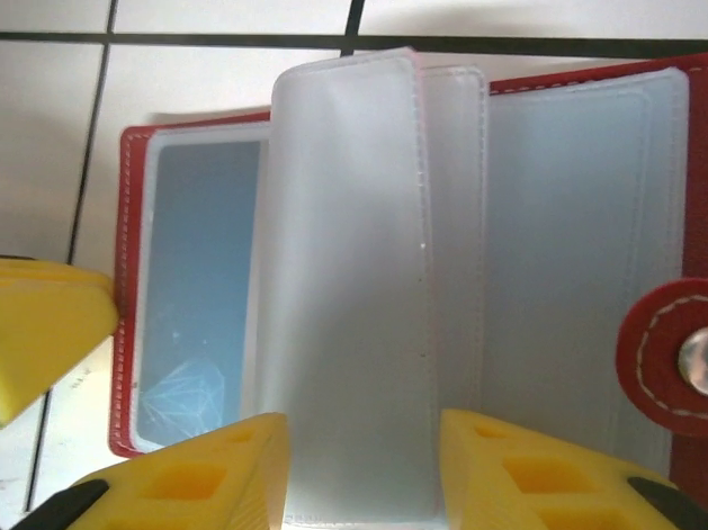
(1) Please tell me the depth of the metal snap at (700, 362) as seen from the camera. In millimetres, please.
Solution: 59 millimetres
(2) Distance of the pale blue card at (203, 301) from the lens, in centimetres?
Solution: 12.3 centimetres
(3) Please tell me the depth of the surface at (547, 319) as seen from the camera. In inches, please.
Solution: 3.7 inches
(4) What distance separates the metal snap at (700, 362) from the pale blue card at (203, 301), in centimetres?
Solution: 10.9 centimetres
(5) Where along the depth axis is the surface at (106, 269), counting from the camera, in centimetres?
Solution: 15.6 centimetres
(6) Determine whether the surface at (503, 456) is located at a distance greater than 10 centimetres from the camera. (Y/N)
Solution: N
